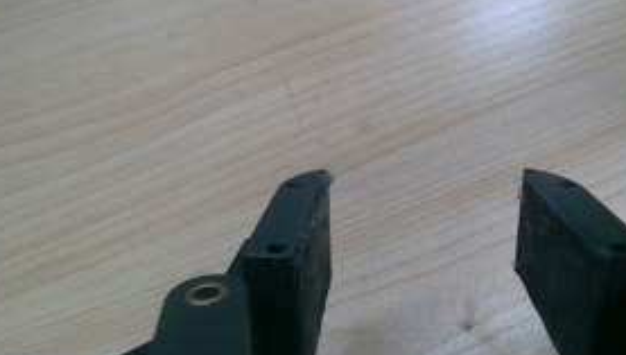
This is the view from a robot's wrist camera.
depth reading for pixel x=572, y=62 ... 7.1 inches
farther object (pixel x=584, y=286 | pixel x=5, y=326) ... Pixel x=5, y=326
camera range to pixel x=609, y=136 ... 6.2 inches
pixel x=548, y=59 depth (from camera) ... 7.2 inches
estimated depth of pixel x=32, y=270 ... 6.9 inches
